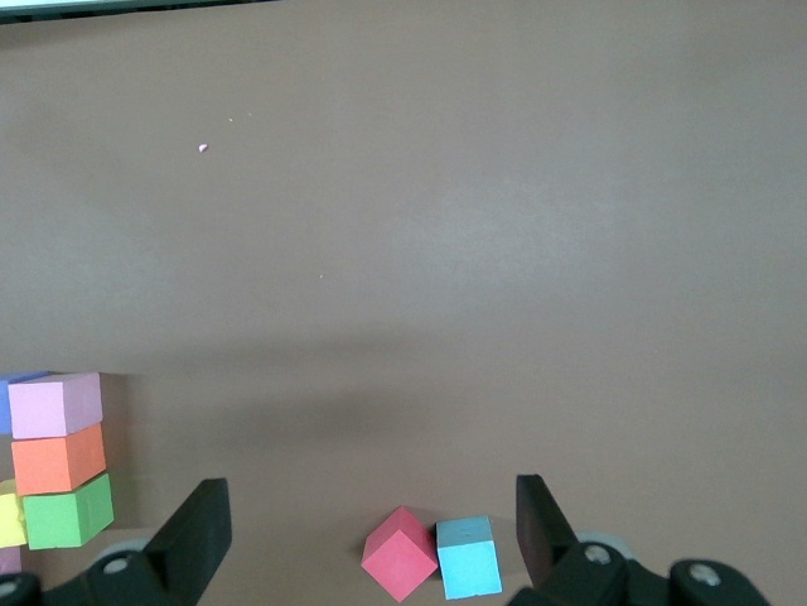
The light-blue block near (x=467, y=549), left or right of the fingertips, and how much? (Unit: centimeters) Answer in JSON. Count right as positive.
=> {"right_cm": 7.9}
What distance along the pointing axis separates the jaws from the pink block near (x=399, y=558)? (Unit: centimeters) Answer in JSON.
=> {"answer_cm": 33.0}
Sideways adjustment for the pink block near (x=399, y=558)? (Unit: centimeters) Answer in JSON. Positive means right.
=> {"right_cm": 0.6}
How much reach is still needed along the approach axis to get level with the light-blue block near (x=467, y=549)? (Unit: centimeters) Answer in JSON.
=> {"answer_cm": 33.1}
